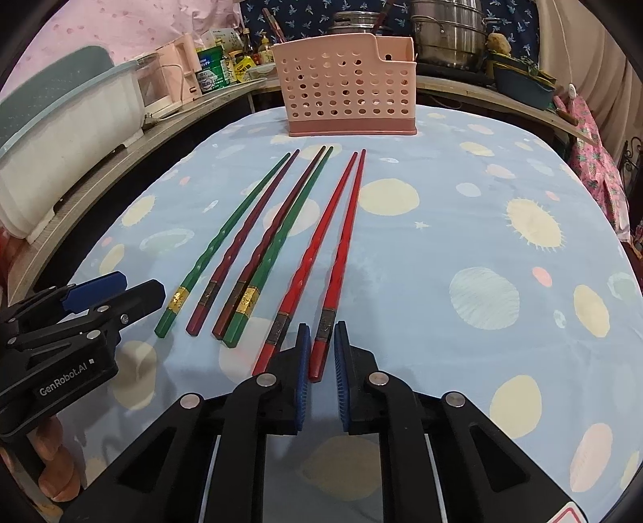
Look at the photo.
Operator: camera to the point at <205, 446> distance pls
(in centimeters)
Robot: 5 centimeters
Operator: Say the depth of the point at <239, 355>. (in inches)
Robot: 5 inches
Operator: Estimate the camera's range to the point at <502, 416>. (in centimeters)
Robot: 8 centimeters
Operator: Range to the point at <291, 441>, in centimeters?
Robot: 10 centimeters
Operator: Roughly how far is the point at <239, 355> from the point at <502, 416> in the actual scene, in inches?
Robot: 6 inches
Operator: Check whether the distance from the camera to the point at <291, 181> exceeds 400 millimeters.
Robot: no
